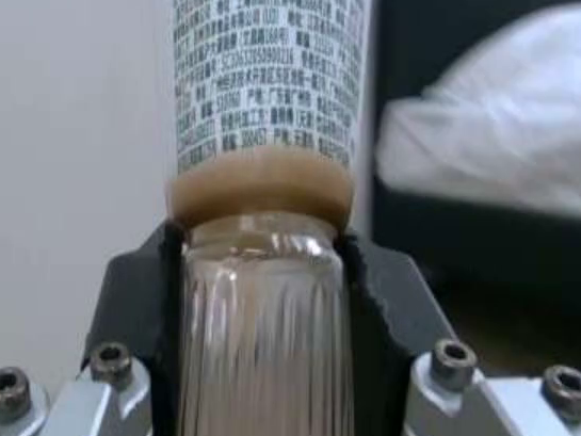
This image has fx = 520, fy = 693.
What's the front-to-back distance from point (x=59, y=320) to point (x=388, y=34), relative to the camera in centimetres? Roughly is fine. About 43 centimetres.
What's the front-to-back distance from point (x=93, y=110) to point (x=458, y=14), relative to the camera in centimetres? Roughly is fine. About 57 centimetres.
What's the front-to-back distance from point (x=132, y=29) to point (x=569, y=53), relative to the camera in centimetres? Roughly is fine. About 22 centimetres.
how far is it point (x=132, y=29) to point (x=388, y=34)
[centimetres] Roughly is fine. About 72 centimetres.
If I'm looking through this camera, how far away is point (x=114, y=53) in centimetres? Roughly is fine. About 107 centimetres.
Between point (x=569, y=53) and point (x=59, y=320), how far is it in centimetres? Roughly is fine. About 123 centimetres.
